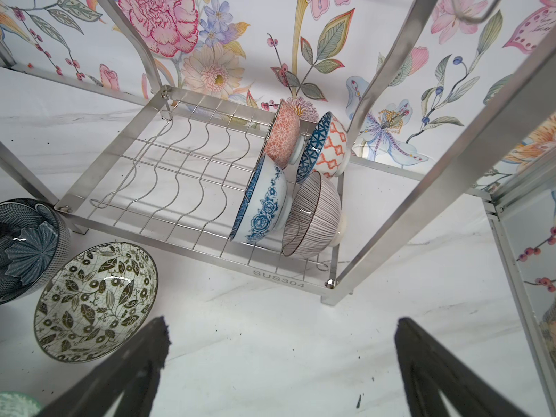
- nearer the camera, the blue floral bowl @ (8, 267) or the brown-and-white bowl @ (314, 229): the brown-and-white bowl
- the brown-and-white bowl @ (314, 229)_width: 7.1 cm
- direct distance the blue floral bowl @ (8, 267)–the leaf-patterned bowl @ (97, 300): 12.5 cm
